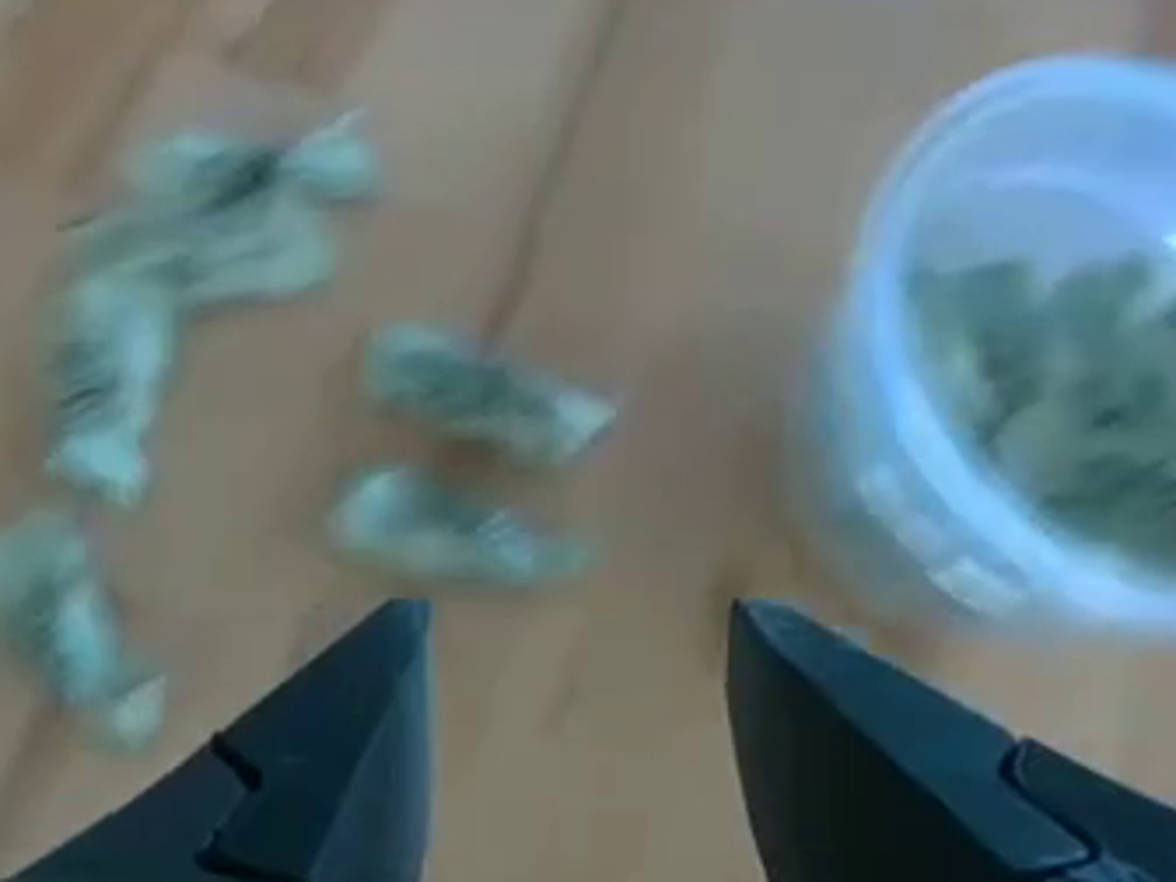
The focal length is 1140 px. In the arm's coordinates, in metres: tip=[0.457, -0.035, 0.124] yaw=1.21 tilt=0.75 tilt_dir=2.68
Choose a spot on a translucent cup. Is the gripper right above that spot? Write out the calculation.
Translucent cup: pixel (1100, 159)
Going straight down, the gripper lands at: (488, 803)
Offset right in the image ~ 0.112 m
Offset up in the image ~ 0.115 m
Image right, in the arm's axes = (cos(yaw), sin(yaw)) = (cos(1.21), sin(1.21)) = (0.353, 0.936)
Image up, in the arm's axes = (-sin(yaw), cos(yaw)) = (-0.936, 0.353)
Move = offset right * image right + offset up * image up = 0.112 * (0.353, 0.936) + 0.115 * (-0.936, 0.353) = (-0.068, 0.145) m
Target = tip + move = (0.457, -0.035) + (-0.068, 0.145) = (0.389, 0.110) m
Distance to move = sqrt((-0.068)**2 + 0.145**2) = 0.160 m
Lined up (within 0.02 m)? 0.160 >= 0.02, so no
